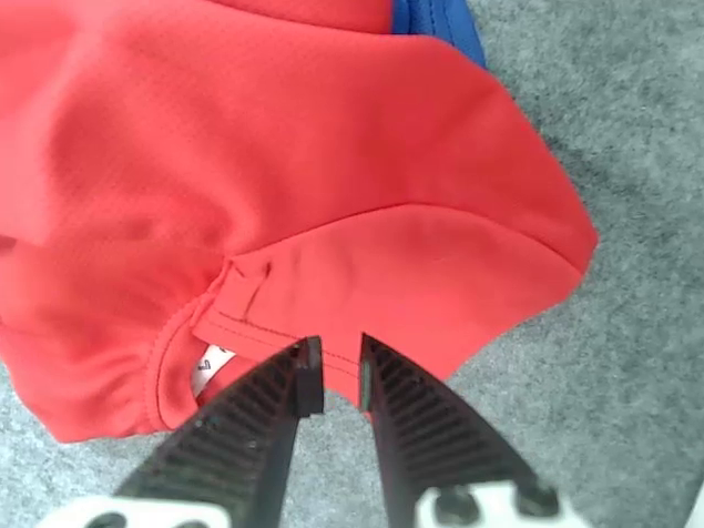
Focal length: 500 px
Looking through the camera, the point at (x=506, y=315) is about 18.7cm away.
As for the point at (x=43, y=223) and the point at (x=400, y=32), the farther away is the point at (x=400, y=32).
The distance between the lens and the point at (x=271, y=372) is 11.4cm.
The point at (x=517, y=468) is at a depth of 8.3cm.
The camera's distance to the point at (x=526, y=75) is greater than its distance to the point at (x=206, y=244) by 5.4cm.
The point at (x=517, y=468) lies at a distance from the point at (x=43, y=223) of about 9.9cm.
